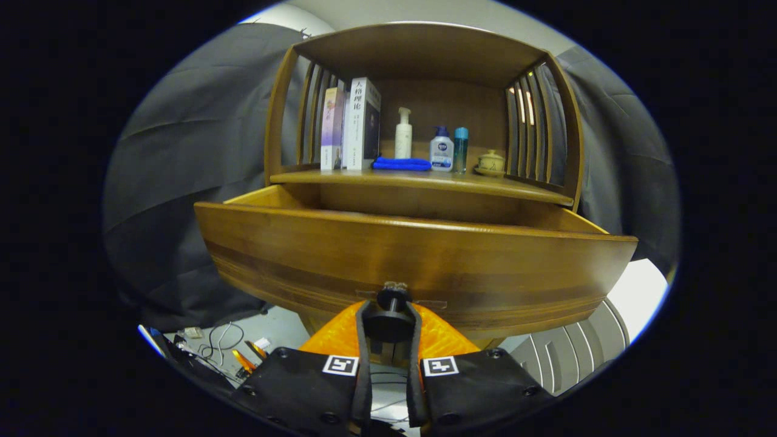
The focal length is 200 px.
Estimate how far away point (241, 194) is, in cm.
64.2
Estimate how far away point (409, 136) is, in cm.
46.1
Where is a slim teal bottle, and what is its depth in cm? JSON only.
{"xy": [459, 134], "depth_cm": 44.1}
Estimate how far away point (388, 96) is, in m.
0.51
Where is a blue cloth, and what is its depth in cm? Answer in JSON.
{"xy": [384, 164], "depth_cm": 43.1}
